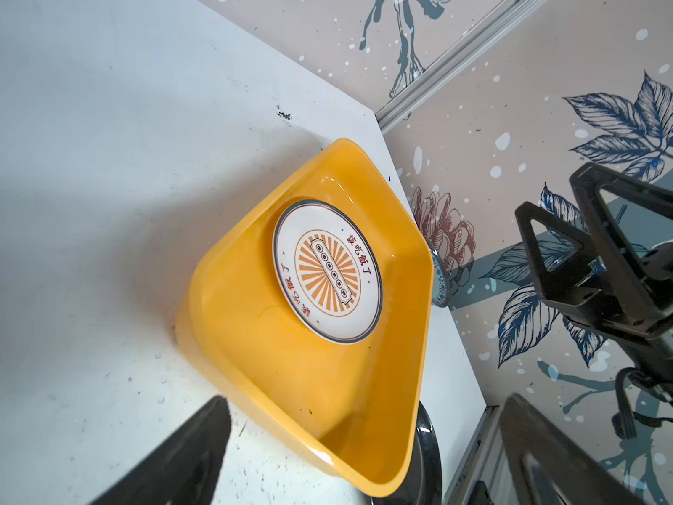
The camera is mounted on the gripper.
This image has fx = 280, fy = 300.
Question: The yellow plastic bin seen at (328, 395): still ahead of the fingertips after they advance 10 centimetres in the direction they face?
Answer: Yep.

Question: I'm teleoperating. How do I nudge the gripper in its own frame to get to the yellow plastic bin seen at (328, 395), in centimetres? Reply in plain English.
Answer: The TCP reaches the yellow plastic bin seen at (328, 395) after a tool-frame translation of 3.9 centimetres to the left, 18.5 centimetres down and 14.5 centimetres forward.

